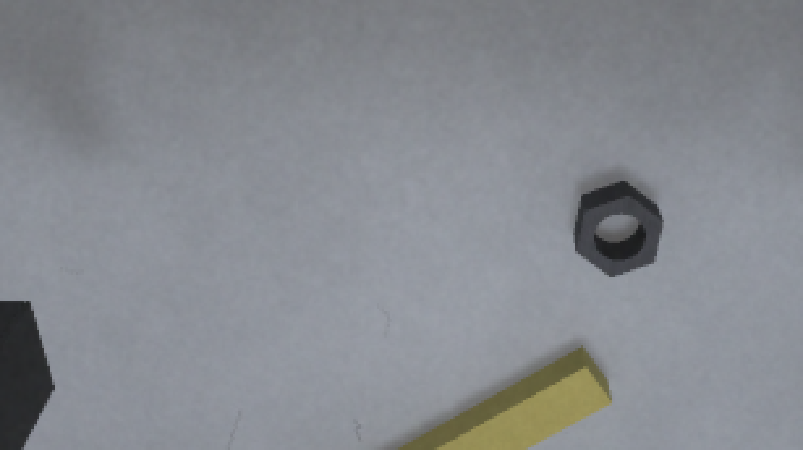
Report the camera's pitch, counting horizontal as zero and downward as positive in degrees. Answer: approx. 64°
